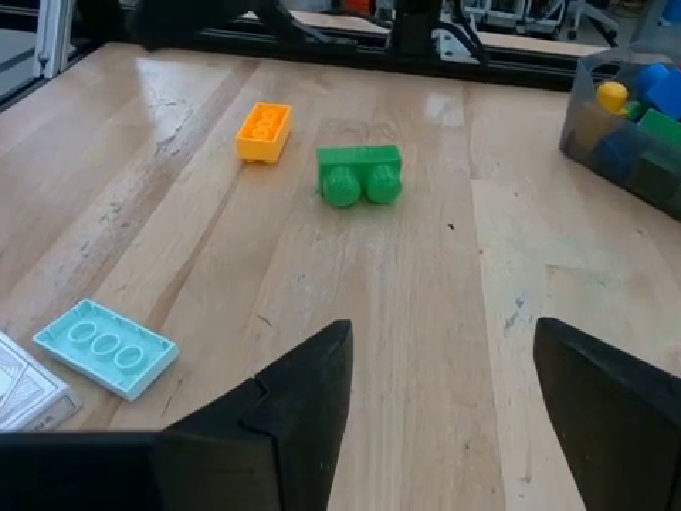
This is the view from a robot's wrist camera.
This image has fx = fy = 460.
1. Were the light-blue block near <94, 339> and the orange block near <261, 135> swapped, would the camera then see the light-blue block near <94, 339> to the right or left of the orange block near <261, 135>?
right
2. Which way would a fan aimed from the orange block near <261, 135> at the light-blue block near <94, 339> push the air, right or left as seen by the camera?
left
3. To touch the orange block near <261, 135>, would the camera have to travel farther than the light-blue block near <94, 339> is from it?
yes
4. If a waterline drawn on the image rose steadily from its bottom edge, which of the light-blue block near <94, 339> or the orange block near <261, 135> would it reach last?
the orange block
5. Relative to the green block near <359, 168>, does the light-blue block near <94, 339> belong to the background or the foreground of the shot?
the foreground
